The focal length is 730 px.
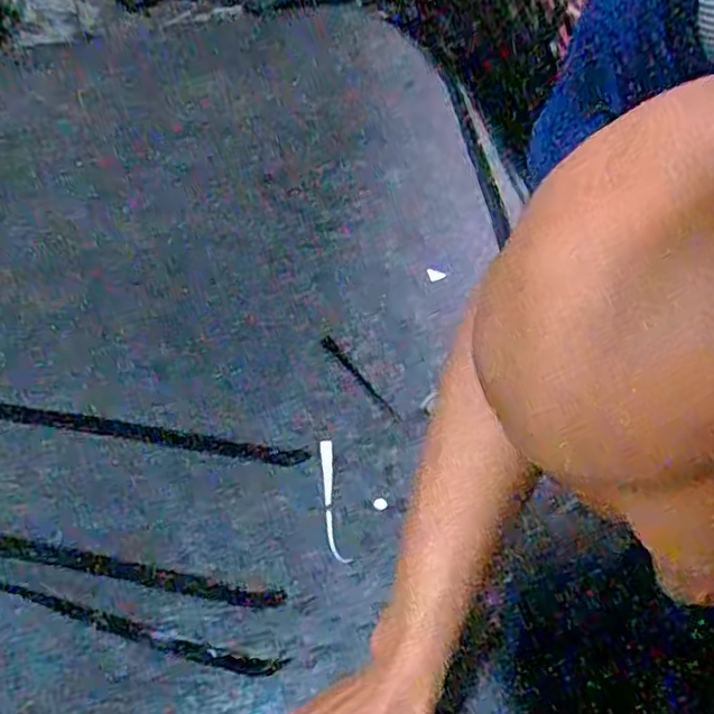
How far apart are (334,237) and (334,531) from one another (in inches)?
11.65

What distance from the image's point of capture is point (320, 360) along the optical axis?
0.727 metres

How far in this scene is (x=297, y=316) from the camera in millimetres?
728

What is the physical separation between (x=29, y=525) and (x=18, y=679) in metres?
0.126

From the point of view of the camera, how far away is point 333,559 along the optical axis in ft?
2.008

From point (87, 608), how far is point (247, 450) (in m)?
0.187

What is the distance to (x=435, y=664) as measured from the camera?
393mm

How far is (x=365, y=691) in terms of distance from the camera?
1.331 ft

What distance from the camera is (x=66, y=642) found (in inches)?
21.95

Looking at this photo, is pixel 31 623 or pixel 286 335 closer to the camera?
pixel 31 623

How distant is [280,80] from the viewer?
558mm

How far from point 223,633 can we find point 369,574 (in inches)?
4.96

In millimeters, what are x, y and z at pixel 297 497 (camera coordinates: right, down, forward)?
(-53, 126, 647)

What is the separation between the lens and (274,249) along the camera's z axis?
707mm

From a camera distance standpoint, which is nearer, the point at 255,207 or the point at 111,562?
the point at 111,562

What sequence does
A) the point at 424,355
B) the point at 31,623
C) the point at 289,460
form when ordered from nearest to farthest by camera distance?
1. the point at 31,623
2. the point at 289,460
3. the point at 424,355

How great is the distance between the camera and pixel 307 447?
26.64 inches

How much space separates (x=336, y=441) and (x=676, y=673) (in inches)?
14.01

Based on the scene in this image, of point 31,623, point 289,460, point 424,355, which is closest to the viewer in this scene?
point 31,623

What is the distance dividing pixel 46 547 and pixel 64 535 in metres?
0.017

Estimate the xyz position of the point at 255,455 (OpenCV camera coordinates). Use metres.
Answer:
(-0.094, 0.091, 0.668)

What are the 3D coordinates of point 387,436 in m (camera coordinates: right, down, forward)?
(0.029, 0.076, 0.692)
